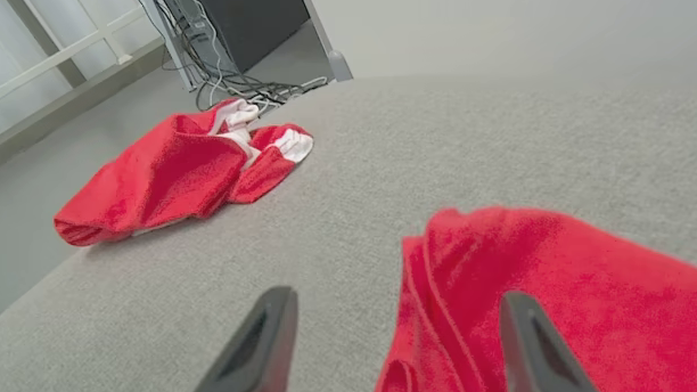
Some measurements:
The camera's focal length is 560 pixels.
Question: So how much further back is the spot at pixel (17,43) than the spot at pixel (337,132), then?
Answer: Around 2646 millimetres, I think.

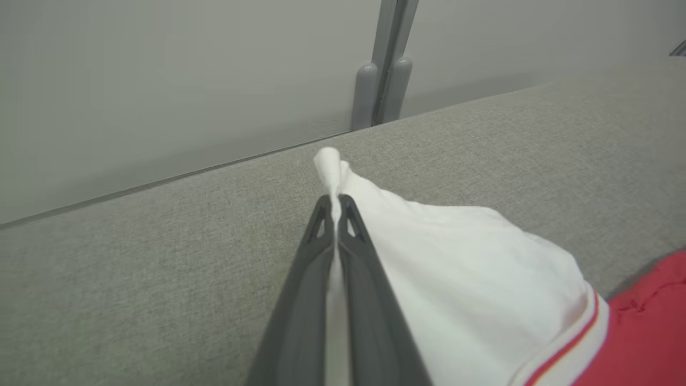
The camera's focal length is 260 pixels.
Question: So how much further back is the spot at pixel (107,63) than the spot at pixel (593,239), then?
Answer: Around 112 millimetres, I think.

